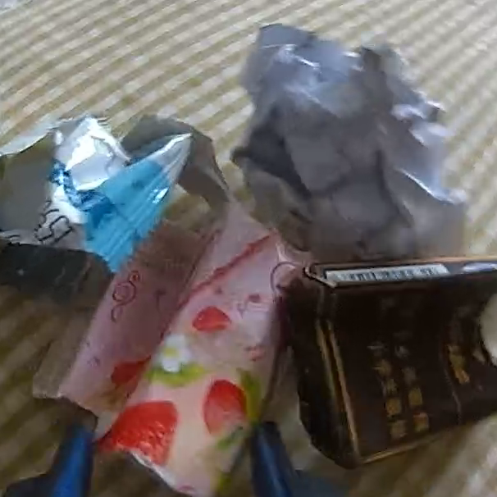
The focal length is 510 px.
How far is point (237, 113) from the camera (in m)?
0.185
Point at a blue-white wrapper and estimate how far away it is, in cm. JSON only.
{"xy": [71, 198], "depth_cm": 11.1}
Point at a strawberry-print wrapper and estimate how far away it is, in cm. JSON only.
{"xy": [186, 362], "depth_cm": 11.5}
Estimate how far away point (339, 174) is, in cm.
12.8
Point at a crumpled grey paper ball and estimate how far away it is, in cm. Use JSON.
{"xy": [342, 165], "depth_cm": 12.8}
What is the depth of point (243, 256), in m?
0.127
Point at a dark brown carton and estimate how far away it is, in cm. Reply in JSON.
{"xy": [408, 353], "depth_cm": 12.2}
